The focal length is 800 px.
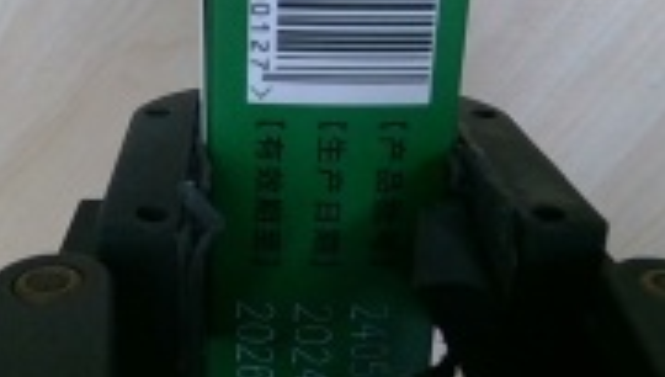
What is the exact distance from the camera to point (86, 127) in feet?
0.85

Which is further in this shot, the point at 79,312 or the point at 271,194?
the point at 271,194

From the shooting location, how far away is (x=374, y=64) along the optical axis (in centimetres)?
8.9

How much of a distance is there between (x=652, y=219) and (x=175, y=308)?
22.5 centimetres

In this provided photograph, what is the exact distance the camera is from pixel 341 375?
0.330 ft

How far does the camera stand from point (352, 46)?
88 millimetres

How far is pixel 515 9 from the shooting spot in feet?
0.80

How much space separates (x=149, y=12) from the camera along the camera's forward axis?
0.807 ft

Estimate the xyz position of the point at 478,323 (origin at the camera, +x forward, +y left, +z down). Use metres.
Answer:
(0.085, -0.014, 0.013)

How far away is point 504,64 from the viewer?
251mm

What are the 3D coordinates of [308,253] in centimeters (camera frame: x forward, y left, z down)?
(9.5, 0.3, 0.7)

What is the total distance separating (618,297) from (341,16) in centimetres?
3.9

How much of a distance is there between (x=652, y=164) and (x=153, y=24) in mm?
163

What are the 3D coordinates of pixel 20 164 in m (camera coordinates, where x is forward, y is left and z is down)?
(0.265, 0.107, -0.008)

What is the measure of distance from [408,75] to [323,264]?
2.4cm

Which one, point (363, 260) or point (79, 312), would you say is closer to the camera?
point (79, 312)

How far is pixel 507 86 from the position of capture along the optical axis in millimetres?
254

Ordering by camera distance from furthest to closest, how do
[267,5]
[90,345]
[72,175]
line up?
[72,175]
[267,5]
[90,345]

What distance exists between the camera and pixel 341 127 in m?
0.09

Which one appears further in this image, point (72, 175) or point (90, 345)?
point (72, 175)

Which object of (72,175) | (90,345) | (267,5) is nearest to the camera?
(90,345)

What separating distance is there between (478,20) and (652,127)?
6.4cm
